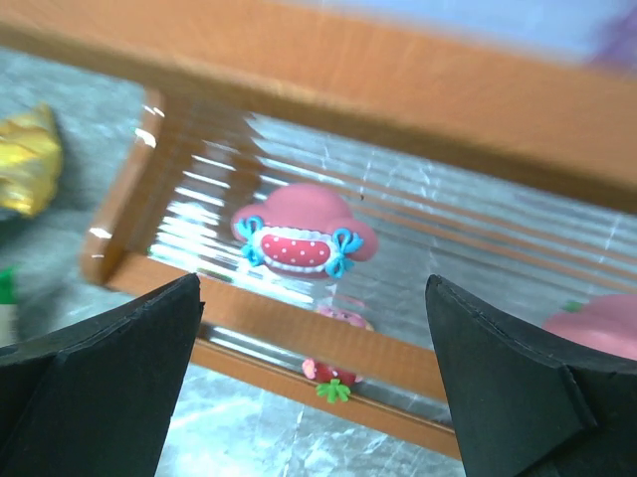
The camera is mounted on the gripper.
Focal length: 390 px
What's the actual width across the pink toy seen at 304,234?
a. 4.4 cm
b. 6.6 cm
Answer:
a. 4.4 cm
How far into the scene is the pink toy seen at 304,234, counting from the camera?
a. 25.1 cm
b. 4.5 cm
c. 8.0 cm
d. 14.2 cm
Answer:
d. 14.2 cm
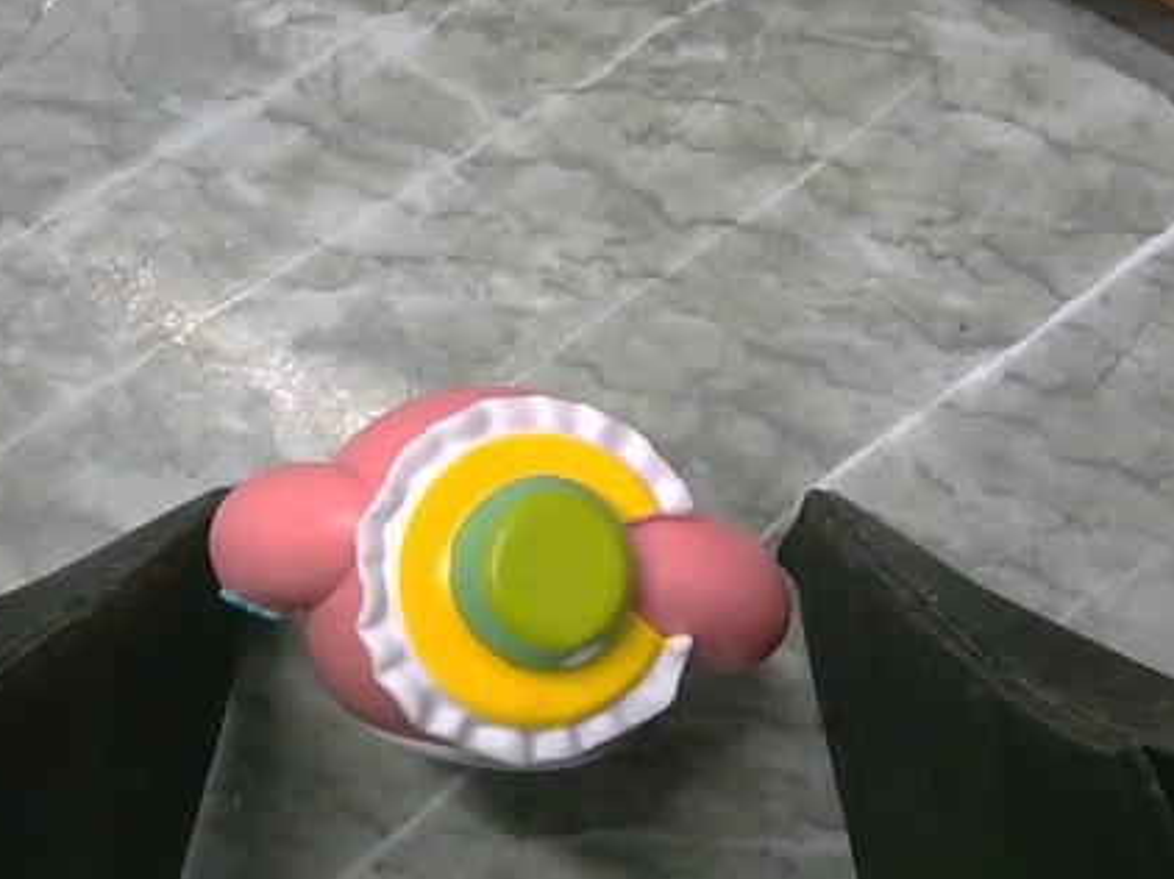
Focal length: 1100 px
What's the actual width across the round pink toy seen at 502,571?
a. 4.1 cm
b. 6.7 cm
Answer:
a. 4.1 cm
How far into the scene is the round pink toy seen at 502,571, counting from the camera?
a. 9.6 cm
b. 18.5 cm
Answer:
a. 9.6 cm
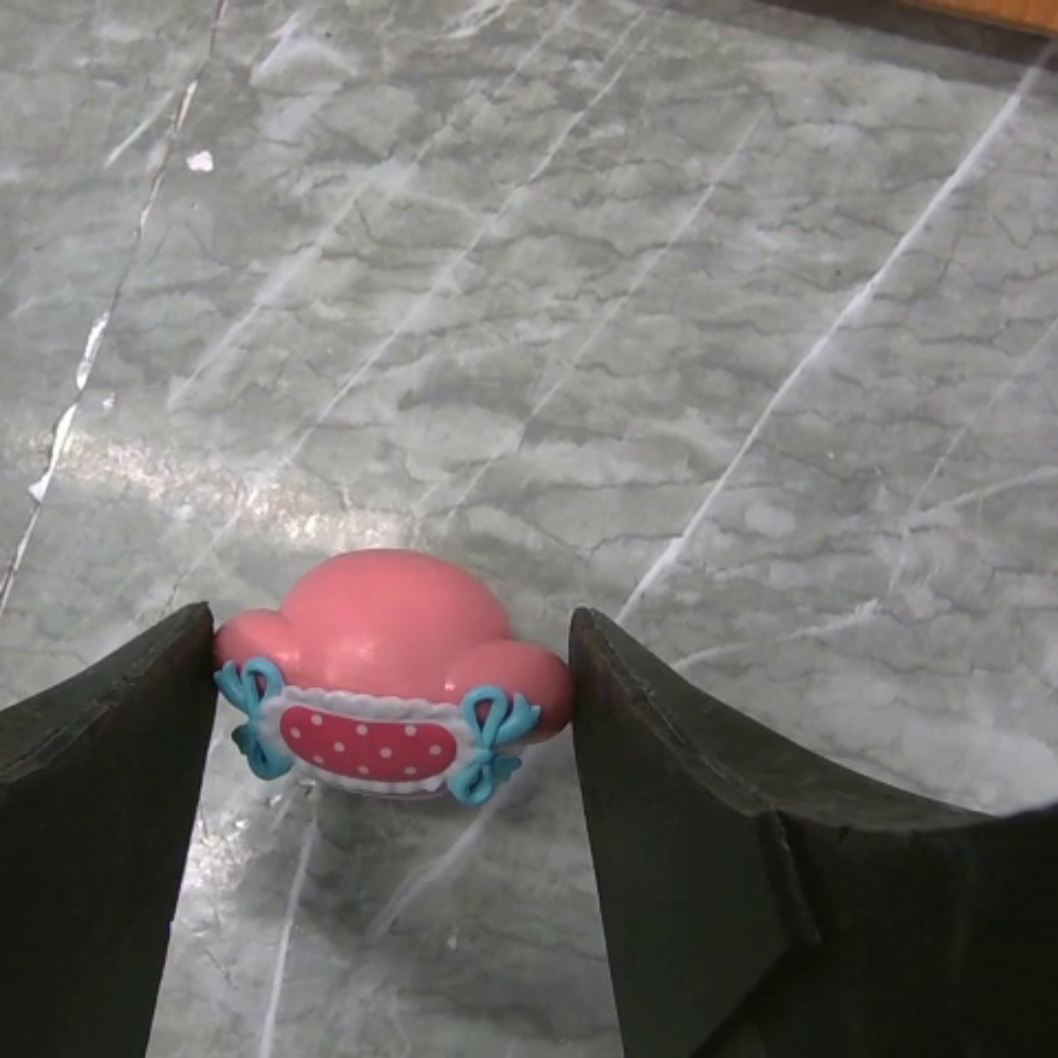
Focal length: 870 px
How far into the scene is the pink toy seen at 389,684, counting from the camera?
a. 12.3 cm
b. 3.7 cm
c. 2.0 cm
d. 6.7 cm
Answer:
a. 12.3 cm
